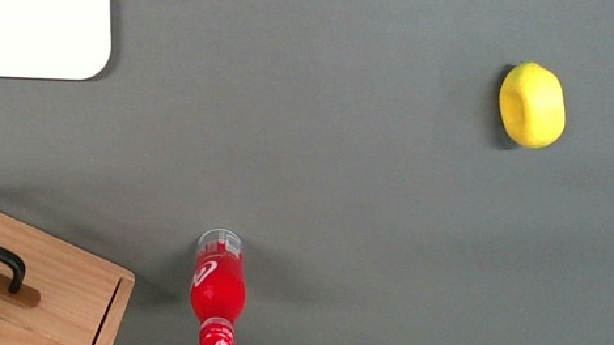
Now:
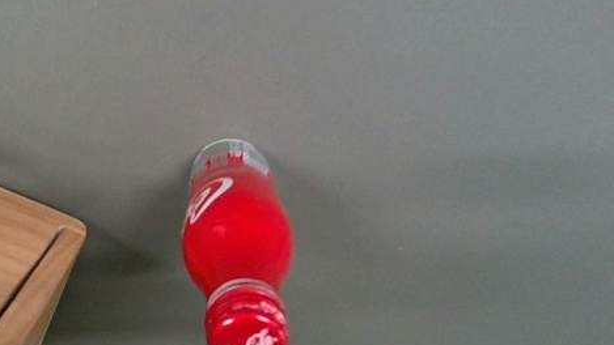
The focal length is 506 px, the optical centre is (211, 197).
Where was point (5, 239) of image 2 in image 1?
[95, 286]
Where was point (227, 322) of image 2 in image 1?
[208, 335]
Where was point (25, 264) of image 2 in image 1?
[106, 300]
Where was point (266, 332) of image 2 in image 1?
[223, 341]
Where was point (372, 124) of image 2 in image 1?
[303, 223]
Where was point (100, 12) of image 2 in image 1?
[149, 159]
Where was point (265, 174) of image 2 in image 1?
[237, 255]
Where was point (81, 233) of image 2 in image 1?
[132, 280]
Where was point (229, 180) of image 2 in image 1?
[216, 264]
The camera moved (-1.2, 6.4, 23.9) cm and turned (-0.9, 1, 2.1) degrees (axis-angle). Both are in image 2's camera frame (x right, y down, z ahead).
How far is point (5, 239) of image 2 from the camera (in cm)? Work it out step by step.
Same point in image 1: (95, 286)
Lens distortion: small
With the camera's turn undone = (95, 286) rotated by (0.9, -1, -2.1) degrees = (89, 283)
Shift in x = 89 − 5 = 84 px
Pixels from centre = 89 − 211 = -122 px
Depth = (focal length × move right − pixels from centre × move ahead) ÷ shift = (506 × (-1.2) − (-122) × 23.9) ÷ 84 = (-607.2 − (-2915.8)) ÷ 84 = 2308.6 ÷ 84 = 27.5 cm
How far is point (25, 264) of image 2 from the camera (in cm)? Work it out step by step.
Same point in image 1: (106, 300)
Lens distortion: small
With the camera's turn undone = (106, 300) rotated by (0.9, -1, -2.1) degrees = (101, 296)
Shift in x = 101 − 25 = 76 px
Pixels from centre = 101 − 211 = -110 px
Depth = (focal length × move right − pixels from centre × move ahead) ÷ shift = (506 × (-1.2) − (-110) × 23.9) ÷ 76 = (-607.2 − (-2629)) ÷ 76 = 2021.8 ÷ 76 = 26.6 cm
